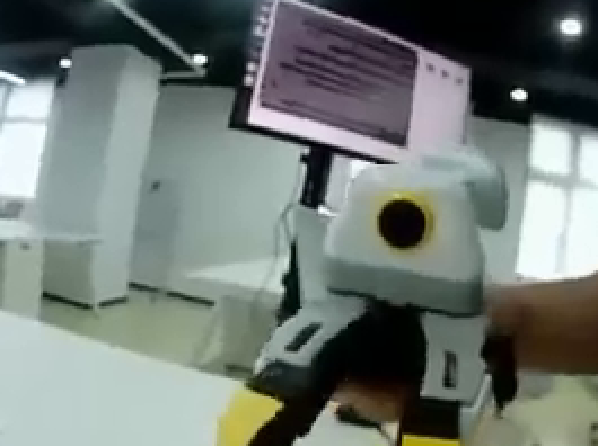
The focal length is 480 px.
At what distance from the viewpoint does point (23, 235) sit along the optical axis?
116.32 inches

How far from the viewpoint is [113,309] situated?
424.0cm

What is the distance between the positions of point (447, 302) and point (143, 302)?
4.902 m

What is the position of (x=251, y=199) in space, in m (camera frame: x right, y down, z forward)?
(-0.499, -0.254, 5.034)

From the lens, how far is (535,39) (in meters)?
3.418

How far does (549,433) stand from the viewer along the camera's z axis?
2589 millimetres

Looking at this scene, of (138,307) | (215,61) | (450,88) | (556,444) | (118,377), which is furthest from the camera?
(215,61)

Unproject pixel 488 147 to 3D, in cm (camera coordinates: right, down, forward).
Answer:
(197.0, -81.9, 468.0)

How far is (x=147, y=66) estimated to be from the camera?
4587 millimetres

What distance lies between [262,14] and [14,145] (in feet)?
17.831

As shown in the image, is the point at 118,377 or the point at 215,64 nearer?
the point at 118,377

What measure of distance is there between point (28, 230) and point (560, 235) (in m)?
4.959

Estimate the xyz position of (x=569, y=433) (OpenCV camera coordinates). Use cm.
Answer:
(182.1, 137.8, 259.2)

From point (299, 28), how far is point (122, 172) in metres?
3.850

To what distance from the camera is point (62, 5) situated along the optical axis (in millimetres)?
3751

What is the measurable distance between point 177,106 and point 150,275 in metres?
1.942

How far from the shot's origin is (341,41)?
3.458 feet

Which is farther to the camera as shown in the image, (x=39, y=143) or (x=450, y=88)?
(x=39, y=143)

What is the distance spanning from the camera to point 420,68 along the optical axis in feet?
3.735

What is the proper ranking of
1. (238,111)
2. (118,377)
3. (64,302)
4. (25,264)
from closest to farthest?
(118,377) < (238,111) < (25,264) < (64,302)

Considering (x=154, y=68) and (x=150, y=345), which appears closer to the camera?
(x=150, y=345)

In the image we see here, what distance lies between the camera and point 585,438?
8.291 ft

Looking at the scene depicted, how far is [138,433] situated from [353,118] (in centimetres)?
78.6
